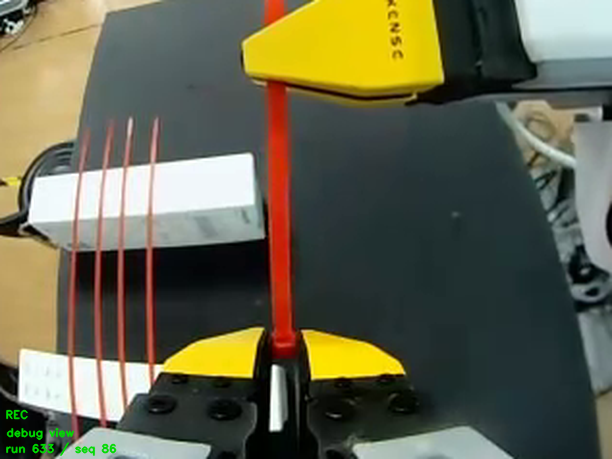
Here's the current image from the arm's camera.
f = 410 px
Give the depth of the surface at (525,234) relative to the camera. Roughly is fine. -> roughly 51 centimetres
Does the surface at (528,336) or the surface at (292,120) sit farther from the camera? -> the surface at (292,120)
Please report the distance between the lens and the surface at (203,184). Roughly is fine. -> roughly 42 centimetres
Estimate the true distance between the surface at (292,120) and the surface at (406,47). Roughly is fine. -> roughly 50 centimetres
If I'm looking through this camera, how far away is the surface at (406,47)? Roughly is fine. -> roughly 9 centimetres
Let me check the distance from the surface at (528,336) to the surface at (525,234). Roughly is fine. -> roughly 14 centimetres
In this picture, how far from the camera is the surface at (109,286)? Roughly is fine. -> roughly 48 centimetres
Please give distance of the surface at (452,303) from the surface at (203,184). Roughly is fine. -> roughly 33 centimetres
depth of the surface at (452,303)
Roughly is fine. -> roughly 48 centimetres
